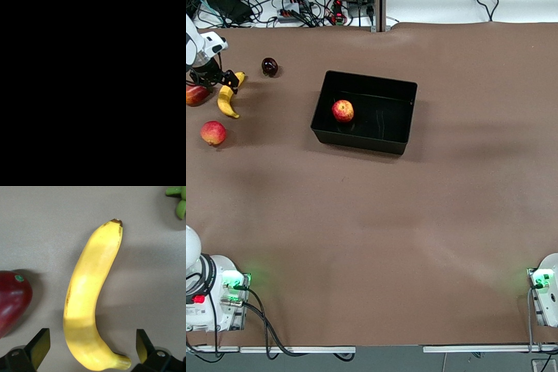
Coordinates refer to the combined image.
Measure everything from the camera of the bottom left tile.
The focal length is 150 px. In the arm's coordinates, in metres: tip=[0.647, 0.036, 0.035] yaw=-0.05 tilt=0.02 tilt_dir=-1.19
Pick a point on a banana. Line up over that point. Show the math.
Banana: pixel (89, 298)
Going straight down, the gripper lands at: (93, 333)
Error right in the picture ≈ -0.002 m
Error up in the picture ≈ 0.043 m
Picture right, in the arm's axes = (cos(yaw), sin(yaw)) = (cos(-0.05), sin(-0.05)) = (0.999, -0.050)
Picture up, in the arm's axes = (-sin(yaw), cos(yaw)) = (0.050, 0.999)
Move = error right × picture right + error up × picture up = -0.002 × (0.999, -0.050) + 0.043 × (0.050, 0.999) = (0.000, 0.043) m
Goal = tip + move = (0.647, 0.036) + (0.000, 0.043) = (0.647, 0.079) m
Distance to move = √(0.000² + 0.043²) = 0.043 m
Lined up before the move (within 0.02 m)? 0.043 ≥ 0.02, so no
